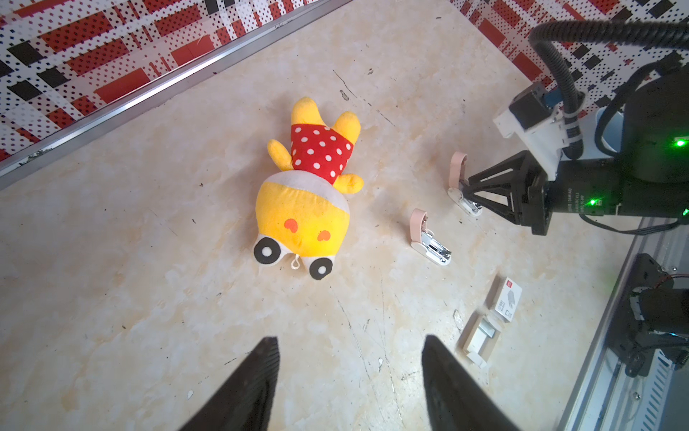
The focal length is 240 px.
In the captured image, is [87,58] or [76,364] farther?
[87,58]

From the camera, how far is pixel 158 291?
29.1 cm

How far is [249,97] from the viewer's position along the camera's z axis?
0.39m

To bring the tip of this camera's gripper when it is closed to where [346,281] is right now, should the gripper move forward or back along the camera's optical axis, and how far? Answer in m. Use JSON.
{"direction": "forward", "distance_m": 0.245}

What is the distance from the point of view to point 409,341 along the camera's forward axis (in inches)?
13.12

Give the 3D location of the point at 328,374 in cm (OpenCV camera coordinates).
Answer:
(-2.6, 18.8, 30.3)

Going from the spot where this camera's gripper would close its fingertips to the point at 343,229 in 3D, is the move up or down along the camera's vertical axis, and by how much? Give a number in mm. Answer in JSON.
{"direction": "up", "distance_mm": 32}

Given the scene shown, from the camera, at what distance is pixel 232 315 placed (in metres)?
0.30

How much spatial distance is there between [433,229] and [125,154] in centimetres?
45.1

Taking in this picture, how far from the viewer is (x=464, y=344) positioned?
0.35 metres

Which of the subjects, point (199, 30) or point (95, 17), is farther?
point (199, 30)

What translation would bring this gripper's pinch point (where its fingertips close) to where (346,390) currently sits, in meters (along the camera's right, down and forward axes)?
(-0.003, 0.155, 0.208)

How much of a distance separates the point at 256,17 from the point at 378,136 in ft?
1.01

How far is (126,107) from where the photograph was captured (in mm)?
354

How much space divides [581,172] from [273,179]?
335 mm

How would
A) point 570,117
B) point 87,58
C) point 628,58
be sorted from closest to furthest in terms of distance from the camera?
point 570,117 < point 87,58 < point 628,58

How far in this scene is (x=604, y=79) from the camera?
0.51 metres

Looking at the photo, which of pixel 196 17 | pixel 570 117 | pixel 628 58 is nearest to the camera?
pixel 570 117

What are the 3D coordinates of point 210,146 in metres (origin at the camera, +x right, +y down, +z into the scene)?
(-0.201, -0.091, 0.352)

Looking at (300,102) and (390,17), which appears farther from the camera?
(390,17)

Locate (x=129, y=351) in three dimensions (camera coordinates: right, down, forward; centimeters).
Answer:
(-24.6, 14.5, 27.0)

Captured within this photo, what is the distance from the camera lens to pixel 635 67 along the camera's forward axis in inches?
18.42

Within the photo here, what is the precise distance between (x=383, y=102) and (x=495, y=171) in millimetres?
218

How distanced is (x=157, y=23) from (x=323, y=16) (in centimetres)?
27.5

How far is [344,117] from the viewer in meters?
0.34

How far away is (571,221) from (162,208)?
26.40 inches

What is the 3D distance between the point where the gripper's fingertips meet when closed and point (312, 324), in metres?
0.24
